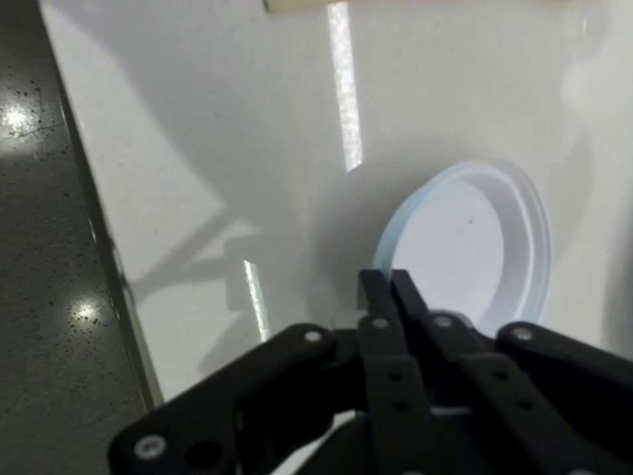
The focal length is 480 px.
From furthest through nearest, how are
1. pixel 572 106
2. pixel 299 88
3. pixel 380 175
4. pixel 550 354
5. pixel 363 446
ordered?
pixel 572 106
pixel 380 175
pixel 299 88
pixel 550 354
pixel 363 446

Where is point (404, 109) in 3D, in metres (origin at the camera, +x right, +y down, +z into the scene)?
(0.033, -0.048, 0.183)

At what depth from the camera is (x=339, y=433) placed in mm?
92

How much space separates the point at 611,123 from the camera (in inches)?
8.78

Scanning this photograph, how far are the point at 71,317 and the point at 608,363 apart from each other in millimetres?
1057

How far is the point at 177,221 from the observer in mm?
165

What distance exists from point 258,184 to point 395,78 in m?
0.063

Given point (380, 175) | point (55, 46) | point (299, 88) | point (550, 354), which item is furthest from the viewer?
point (380, 175)

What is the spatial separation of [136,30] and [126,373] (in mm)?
1057

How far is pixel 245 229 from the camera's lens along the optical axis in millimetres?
174

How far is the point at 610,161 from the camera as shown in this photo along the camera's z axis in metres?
0.230

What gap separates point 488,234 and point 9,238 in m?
0.956

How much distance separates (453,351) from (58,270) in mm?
1002

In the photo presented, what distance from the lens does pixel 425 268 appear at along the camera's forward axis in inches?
8.22

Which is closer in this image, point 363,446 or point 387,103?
point 363,446

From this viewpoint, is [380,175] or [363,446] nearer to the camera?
[363,446]

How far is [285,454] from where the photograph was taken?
0.369 ft

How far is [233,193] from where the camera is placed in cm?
16.9

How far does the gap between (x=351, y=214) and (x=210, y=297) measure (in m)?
0.062

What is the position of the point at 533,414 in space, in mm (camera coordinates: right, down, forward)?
(38, 31, 87)

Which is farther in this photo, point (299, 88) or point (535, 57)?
point (535, 57)

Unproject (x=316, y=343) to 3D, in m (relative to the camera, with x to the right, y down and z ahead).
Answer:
(0.000, 0.026, 0.117)

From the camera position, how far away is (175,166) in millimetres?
159
